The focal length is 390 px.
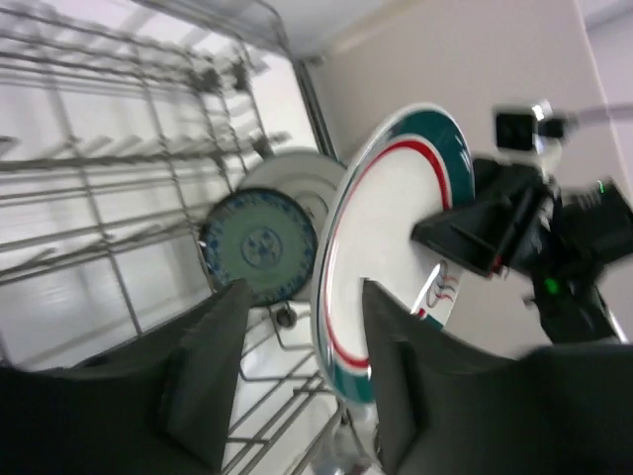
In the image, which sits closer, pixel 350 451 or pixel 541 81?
pixel 350 451

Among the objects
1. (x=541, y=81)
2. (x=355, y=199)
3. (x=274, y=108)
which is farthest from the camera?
(x=541, y=81)

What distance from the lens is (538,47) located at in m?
0.827

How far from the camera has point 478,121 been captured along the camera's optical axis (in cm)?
90.8

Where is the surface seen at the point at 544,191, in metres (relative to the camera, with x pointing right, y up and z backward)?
(0.185, 0.038, -0.317)

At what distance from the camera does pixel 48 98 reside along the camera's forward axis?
399 millimetres

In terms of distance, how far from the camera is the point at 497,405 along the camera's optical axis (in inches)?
1.94

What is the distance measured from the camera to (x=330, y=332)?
0.719ft

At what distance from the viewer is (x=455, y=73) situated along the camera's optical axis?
2.993 ft

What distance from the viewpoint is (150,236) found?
1.501 feet

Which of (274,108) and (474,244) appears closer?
(474,244)

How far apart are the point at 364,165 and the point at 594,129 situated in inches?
32.38

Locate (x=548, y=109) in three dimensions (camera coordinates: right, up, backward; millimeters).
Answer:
(195, 110, -328)

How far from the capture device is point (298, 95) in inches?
33.50

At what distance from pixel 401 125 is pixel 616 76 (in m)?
1.323

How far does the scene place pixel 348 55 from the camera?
3.350 feet

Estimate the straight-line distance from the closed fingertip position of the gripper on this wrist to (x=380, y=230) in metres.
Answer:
0.127

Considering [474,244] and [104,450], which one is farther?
[474,244]

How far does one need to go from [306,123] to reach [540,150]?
595mm

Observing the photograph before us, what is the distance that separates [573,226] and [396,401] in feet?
1.068

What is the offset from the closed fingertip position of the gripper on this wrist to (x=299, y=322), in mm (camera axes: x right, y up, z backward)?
(-29, -125, -509)

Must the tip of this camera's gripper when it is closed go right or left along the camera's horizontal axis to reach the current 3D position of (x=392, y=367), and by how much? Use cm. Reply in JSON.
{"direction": "right", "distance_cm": 2.7}

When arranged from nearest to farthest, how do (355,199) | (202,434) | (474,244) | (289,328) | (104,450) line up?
(104,450), (202,434), (355,199), (474,244), (289,328)

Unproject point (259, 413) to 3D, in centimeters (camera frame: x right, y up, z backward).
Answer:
(-8.5, -24.4, -53.8)

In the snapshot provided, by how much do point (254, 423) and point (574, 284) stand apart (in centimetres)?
42.1

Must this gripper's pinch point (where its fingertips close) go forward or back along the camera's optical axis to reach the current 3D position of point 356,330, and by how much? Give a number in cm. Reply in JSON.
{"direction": "forward", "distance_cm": 9.7}

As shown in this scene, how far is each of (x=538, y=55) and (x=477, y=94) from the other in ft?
0.457
